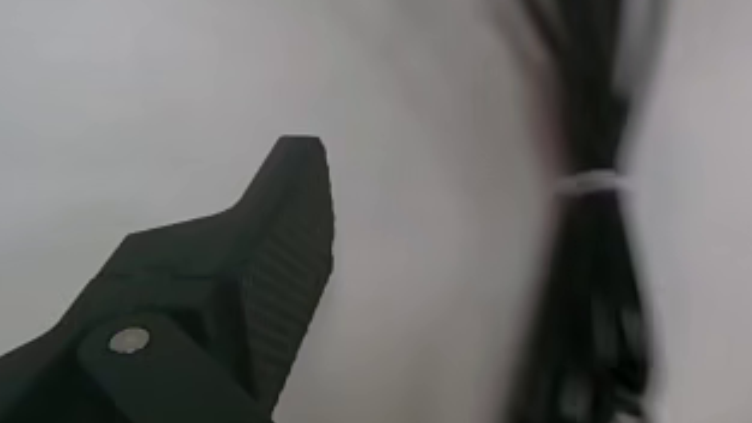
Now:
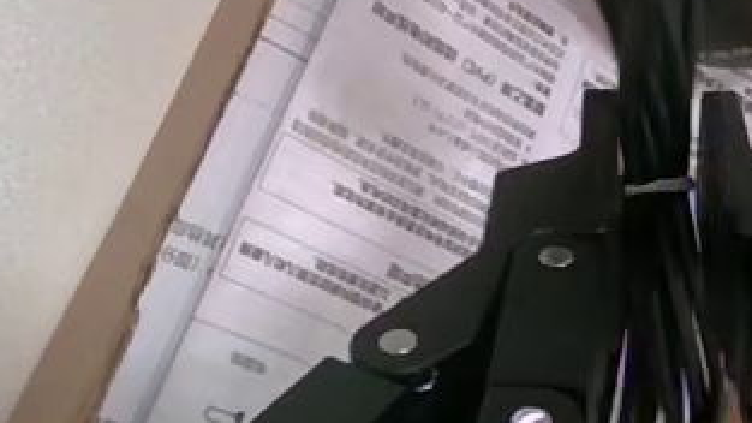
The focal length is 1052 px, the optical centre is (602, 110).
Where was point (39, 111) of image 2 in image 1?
out of view
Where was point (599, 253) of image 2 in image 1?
on the gripper
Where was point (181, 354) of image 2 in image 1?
out of view
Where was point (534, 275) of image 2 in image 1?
on the gripper
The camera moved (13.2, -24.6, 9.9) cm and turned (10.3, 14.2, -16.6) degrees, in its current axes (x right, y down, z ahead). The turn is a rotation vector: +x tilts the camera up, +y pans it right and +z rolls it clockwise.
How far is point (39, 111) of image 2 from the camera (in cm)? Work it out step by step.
In image 1: out of view, so can't triangulate
Depth ≈ 20.7 cm
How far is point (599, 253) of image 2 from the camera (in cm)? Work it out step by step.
In image 1: it moves with the camera, so can't triangulate
Depth ≈ 11.5 cm
